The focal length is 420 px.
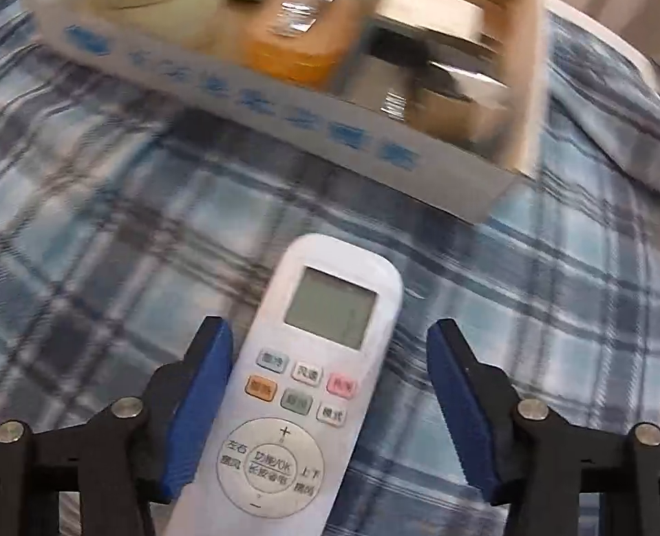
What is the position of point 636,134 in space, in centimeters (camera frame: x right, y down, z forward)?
(17.5, -6.9, 18.5)

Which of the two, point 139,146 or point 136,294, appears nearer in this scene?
point 136,294

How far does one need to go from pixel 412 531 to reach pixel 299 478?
47 mm

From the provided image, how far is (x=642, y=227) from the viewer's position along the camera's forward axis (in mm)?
180

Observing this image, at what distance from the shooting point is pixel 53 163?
146 millimetres

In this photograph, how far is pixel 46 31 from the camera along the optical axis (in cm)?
15.2

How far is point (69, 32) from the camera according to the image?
0.145 meters

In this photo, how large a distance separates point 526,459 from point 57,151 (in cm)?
19.2

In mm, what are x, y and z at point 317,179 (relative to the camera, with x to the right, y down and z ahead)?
(-5, -34, 162)

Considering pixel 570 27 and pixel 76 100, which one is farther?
pixel 570 27

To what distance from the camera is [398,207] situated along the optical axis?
0.532 feet

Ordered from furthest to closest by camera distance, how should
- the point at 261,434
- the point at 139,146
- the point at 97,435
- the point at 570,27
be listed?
1. the point at 570,27
2. the point at 139,146
3. the point at 261,434
4. the point at 97,435

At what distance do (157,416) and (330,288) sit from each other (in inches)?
2.47

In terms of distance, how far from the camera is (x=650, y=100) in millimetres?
197

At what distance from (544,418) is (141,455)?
7.8 cm

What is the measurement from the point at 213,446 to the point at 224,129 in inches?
4.81

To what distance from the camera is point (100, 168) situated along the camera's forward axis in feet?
0.486

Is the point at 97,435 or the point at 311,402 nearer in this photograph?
the point at 97,435

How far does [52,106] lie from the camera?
0.515 feet

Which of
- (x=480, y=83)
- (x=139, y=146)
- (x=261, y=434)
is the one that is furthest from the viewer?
(x=139, y=146)

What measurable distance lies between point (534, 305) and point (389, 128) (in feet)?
0.295

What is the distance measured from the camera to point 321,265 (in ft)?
0.410

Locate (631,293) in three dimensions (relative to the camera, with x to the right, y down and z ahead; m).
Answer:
(0.142, 0.017, 0.164)
